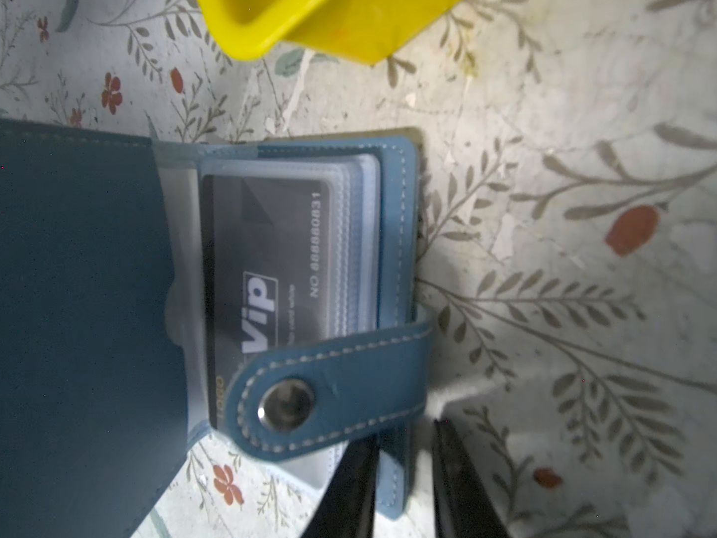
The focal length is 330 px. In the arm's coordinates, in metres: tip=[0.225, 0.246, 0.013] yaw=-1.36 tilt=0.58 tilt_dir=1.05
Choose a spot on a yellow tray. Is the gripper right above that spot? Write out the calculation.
Yellow tray: at (351, 7)
Where the gripper would land: (410, 440)
Offset right in the picture ≈ 0.003 m
Offset up in the picture ≈ 0.094 m
Picture right, in the arm's axes = (cos(yaw), sin(yaw)) = (cos(-1.36), sin(-1.36)) = (0.209, -0.978)
Picture up, in the arm's axes = (-sin(yaw), cos(yaw)) = (0.978, 0.209)
Move = offset right · picture right + offset up · picture up = 0.003 · (0.209, -0.978) + 0.094 · (0.978, 0.209) = (0.093, 0.017) m
Target = tip + move = (0.225, 0.246) + (0.093, 0.017) = (0.318, 0.263) m
Distance to move = √(0.093² + 0.017²) = 0.095 m
Lined up (within 0.02 m)? 0.095 ≥ 0.02, so no
